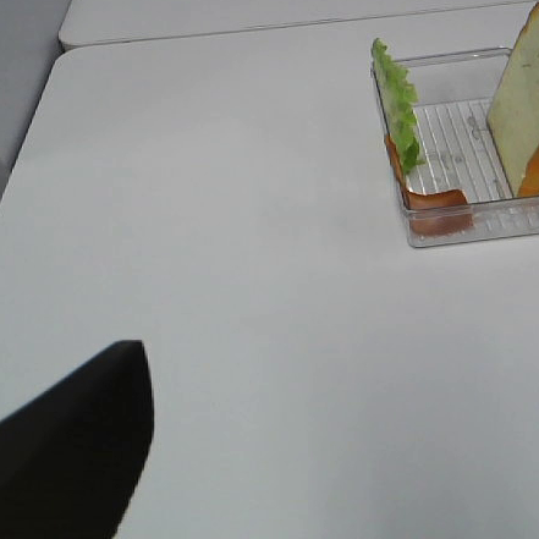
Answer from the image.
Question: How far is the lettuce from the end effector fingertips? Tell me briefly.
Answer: The distance separating the lettuce from the fingertips is 385mm.

